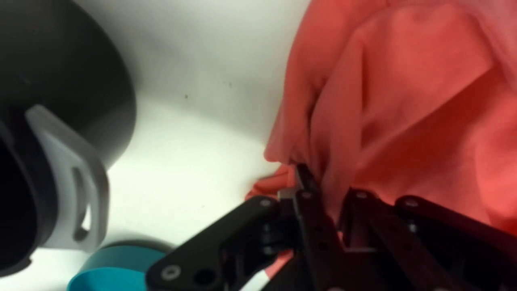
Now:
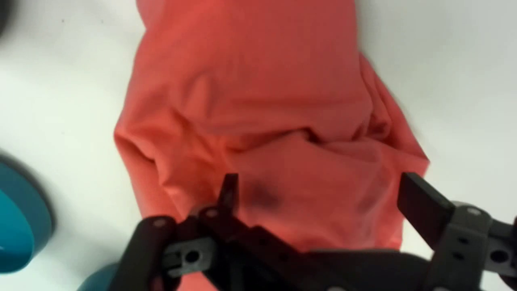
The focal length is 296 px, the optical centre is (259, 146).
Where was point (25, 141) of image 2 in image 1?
[166, 223]
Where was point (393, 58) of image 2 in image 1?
out of view
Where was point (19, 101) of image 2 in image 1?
[153, 188]
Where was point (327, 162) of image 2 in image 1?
out of view
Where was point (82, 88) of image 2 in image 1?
[217, 160]
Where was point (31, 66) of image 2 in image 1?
[160, 152]
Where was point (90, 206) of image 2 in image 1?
hidden
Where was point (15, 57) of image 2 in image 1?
[141, 149]
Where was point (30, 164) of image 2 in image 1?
[174, 242]
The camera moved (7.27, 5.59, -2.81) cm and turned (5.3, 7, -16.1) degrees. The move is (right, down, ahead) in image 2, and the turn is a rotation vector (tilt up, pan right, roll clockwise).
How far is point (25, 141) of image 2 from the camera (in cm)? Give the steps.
Same point in image 1: (166, 223)
Lens distortion: small
Without the rotation = (166, 223) rotated by (-5.3, -7, 16.1) degrees = (98, 221)
Shift in y = 221 - 141 = 80 px
Pixels from centre = 221 - 146 = 75 px
Depth = (focal length * move down - pixels from centre * move ahead) / shift = (296 * 5.59 - 75 * (-2.81)) / 80 = (1654.64 - (-210.75)) / 80 = 1865.39 / 80 = 23.3 cm
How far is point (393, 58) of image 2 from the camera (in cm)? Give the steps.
Same point in image 1: out of view, so can't triangulate
Depth ~ 18.0 cm
